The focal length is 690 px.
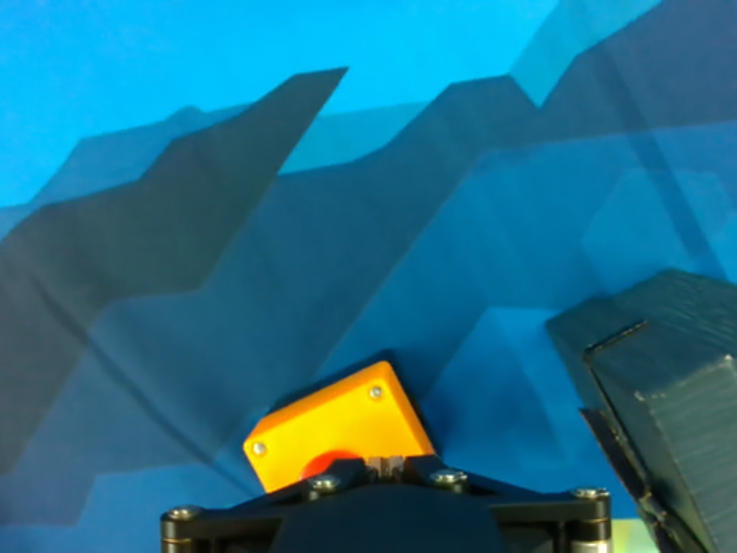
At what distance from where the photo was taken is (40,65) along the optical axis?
395 millimetres

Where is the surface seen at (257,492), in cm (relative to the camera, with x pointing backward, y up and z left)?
(-42.0, -13.0, 6.7)

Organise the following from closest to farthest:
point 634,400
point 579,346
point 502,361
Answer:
point 634,400 → point 579,346 → point 502,361

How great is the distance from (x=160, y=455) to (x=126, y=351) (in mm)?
66

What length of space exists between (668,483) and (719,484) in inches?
1.09

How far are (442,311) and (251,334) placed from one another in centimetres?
11.3

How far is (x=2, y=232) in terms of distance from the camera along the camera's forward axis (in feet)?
1.350

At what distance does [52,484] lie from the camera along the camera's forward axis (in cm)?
43.1

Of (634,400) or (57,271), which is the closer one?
(634,400)

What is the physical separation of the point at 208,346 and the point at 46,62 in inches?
7.13

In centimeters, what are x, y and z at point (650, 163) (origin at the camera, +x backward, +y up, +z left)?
(-37.1, 6.1, -15.2)

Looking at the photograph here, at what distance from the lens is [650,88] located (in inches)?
14.38

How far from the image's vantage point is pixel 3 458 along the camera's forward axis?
1.417 feet

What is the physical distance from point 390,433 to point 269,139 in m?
0.175

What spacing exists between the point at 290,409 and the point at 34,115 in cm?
22.0

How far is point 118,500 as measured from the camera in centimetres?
42.9

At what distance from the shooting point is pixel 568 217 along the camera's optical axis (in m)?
0.380

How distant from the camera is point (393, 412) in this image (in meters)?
0.337

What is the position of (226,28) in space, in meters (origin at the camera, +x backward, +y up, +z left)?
(-0.382, 0.134, 0.077)

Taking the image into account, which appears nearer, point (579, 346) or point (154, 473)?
point (579, 346)

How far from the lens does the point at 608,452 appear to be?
1.090 feet

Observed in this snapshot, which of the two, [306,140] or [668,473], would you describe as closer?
[668,473]

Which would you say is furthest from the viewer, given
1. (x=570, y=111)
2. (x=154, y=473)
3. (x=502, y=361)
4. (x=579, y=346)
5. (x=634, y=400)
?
(x=154, y=473)
